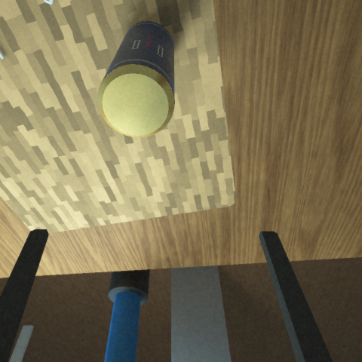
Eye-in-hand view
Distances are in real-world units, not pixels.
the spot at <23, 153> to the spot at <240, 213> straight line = 34.0 centimetres
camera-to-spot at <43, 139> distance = 35.2 centimetres
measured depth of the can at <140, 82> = 17.3 centimetres
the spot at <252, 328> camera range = 253.4 centimetres
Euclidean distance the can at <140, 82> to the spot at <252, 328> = 281.9 centimetres
